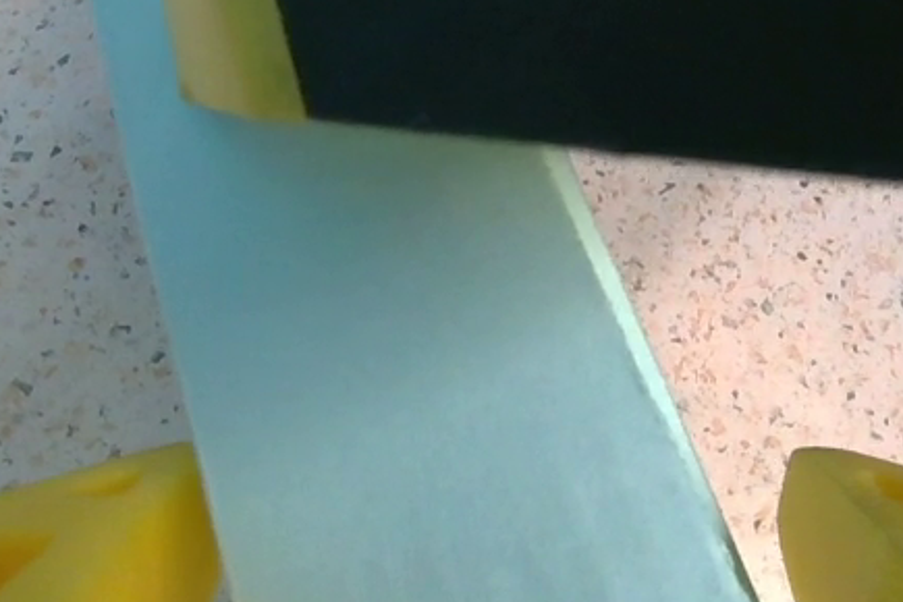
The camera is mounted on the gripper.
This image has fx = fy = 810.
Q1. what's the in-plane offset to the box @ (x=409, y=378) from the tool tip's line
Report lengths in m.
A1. Left: 0.009 meters, up: 0.023 meters.

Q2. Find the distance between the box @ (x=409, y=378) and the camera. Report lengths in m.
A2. 0.076 meters.

